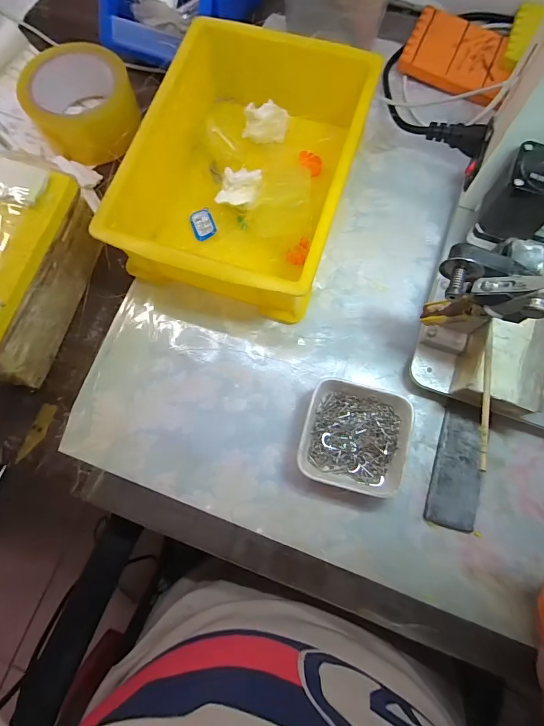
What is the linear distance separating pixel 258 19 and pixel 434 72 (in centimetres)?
22.0

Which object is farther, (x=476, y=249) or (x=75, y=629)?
(x=75, y=629)

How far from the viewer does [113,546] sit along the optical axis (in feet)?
1.280

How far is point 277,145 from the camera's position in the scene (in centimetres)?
39.3

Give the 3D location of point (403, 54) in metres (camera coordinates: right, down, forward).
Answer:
(0.138, -0.322, 0.418)

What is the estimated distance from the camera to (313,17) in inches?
16.55

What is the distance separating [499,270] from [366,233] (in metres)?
0.177

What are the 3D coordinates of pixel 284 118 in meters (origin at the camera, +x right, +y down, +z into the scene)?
(0.012, -0.240, 0.392)

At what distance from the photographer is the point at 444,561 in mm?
307

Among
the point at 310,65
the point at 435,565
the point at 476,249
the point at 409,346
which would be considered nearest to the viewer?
the point at 476,249

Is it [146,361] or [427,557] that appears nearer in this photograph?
[427,557]

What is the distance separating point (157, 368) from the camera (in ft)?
1.168

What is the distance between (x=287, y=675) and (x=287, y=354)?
226mm

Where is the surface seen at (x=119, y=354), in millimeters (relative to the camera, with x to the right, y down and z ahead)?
(-137, -7, 359)

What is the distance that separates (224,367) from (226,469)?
8.8 cm

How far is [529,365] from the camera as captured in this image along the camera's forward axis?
0.308 metres

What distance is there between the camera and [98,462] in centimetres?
33.4

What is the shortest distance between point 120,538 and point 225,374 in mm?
199

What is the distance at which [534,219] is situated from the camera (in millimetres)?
301

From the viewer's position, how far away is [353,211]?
15.43 inches

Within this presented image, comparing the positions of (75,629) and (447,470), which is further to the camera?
(75,629)

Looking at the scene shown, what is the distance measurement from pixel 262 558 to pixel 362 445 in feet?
0.388

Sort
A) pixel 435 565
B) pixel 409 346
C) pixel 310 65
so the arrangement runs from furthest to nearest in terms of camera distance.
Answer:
pixel 310 65, pixel 409 346, pixel 435 565
